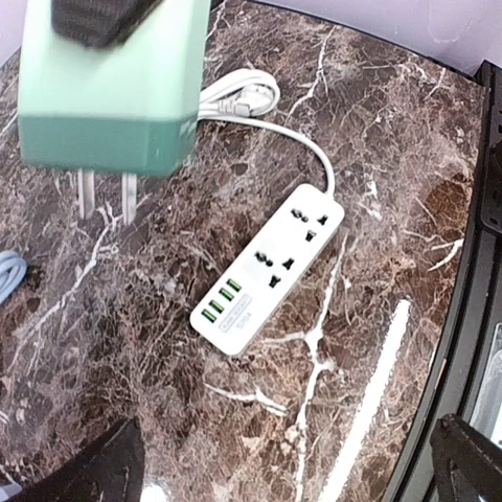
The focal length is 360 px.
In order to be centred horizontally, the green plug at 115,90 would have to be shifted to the right.
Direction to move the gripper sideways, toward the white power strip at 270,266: left.
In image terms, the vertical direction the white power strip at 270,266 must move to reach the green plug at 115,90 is up.
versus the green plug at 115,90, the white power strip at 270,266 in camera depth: farther
